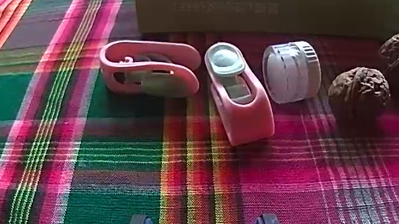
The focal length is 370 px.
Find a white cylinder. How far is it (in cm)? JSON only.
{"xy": [291, 72], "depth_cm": 15.5}
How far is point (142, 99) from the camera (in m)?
0.18
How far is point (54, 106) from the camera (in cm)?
17.2
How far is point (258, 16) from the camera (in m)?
0.20
